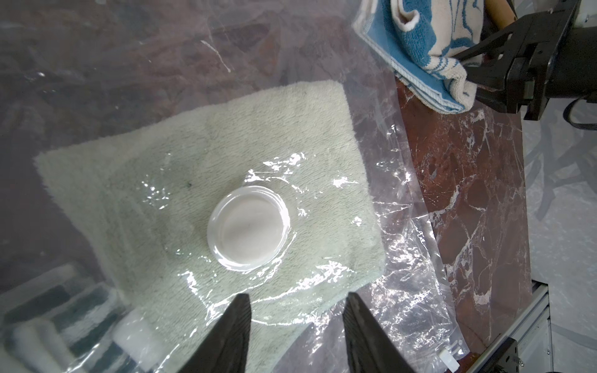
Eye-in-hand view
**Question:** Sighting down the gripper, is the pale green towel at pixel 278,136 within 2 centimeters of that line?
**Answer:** no

